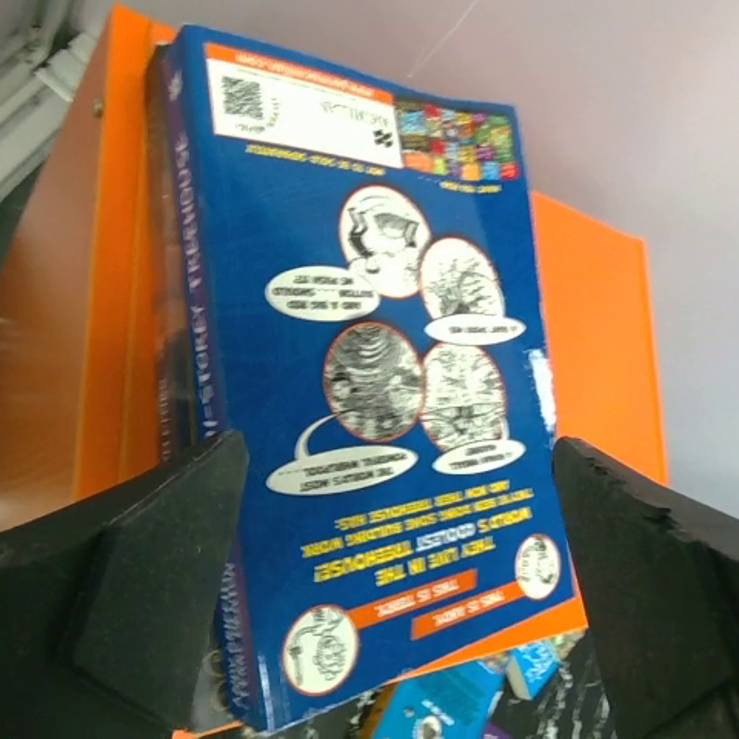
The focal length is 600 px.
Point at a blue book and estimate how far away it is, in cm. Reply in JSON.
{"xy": [374, 385], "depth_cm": 19.0}
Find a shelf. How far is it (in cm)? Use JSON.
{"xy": [66, 356], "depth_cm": 20.1}
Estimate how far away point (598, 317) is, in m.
0.373
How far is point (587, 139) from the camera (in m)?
0.441
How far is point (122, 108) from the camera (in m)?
0.197
